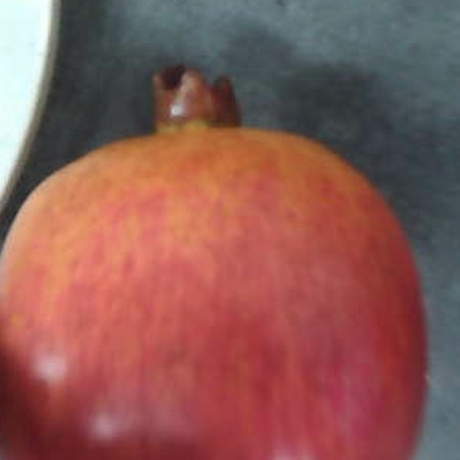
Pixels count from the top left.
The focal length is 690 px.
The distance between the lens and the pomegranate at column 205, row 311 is 9.2 cm.
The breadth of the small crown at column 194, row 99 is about 1.4 cm.
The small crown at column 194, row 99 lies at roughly 11.9 cm from the camera.
